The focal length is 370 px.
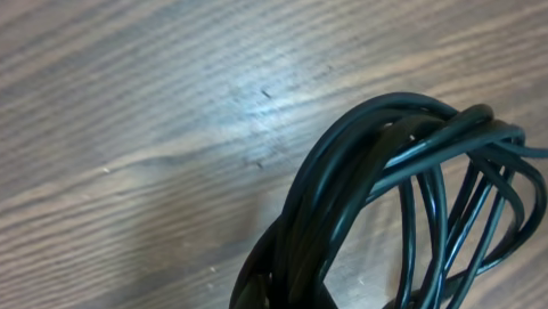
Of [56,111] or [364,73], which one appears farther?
[364,73]

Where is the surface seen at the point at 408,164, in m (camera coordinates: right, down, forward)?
(0.036, 0.003, 0.098)

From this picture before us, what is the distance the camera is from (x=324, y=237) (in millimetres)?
85

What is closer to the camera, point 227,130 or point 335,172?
point 335,172

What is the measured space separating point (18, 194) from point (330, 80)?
20.2 centimetres

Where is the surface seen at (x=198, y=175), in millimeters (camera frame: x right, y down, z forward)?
(-47, 13, 234)

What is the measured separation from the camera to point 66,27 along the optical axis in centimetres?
22.9

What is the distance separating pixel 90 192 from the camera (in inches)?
8.90

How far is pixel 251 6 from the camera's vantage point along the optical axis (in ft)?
0.799

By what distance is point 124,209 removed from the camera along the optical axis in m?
0.228

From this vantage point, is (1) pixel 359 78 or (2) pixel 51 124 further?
(1) pixel 359 78

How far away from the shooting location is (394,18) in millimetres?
255

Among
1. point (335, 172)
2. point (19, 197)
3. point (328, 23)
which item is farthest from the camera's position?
point (328, 23)

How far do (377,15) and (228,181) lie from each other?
0.153 meters

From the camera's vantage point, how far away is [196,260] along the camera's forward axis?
0.231 meters

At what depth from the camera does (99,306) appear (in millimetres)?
223

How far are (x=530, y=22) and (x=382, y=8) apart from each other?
0.119 m

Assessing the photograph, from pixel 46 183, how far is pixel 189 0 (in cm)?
14.1

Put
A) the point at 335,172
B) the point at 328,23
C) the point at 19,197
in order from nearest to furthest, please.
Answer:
the point at 335,172 → the point at 19,197 → the point at 328,23

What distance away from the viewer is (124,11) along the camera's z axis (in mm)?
234

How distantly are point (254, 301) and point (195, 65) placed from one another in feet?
0.620

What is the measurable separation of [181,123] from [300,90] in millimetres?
79

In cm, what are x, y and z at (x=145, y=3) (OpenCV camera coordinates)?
(-8.0, -9.3, 23.6)
